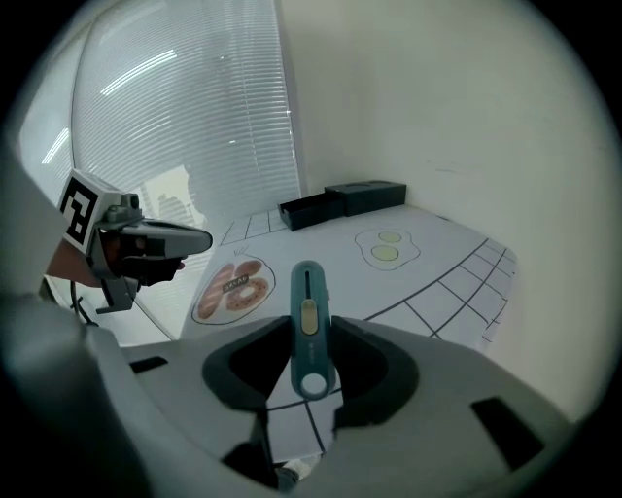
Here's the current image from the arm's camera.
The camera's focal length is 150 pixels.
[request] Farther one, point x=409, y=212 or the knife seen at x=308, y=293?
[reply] Point x=409, y=212, by depth.
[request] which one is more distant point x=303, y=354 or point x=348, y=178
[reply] Point x=348, y=178.
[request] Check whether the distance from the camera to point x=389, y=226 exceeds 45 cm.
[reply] no
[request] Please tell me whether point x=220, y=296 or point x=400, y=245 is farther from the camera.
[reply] Point x=400, y=245, it's more distant.
